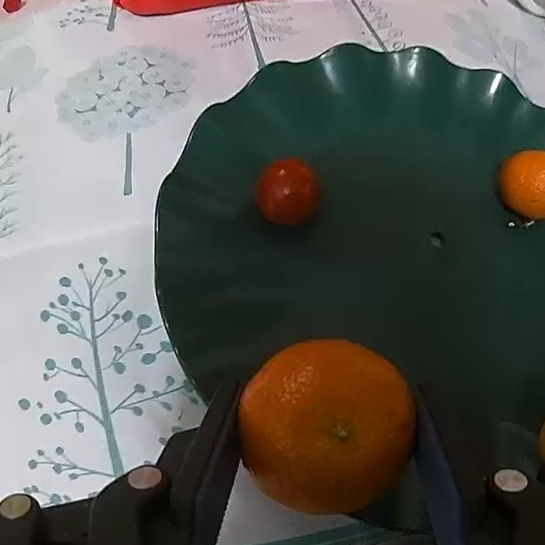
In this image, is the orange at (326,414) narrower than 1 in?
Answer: No.
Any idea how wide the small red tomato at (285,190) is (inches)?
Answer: 1.0 in.
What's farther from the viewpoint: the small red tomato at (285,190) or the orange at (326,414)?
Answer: The small red tomato.
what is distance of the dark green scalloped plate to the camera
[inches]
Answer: 7.6 in.
